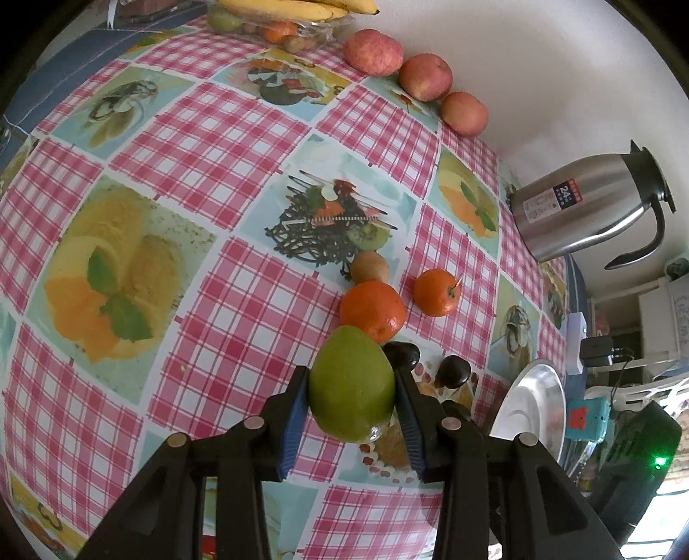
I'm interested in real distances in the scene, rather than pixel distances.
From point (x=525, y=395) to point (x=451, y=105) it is 0.39 m.
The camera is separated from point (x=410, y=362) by 0.17 m.
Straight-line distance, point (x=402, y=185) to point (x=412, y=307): 0.11 m.
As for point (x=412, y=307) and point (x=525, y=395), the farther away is point (x=525, y=395).
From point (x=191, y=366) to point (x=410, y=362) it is 0.13 m.
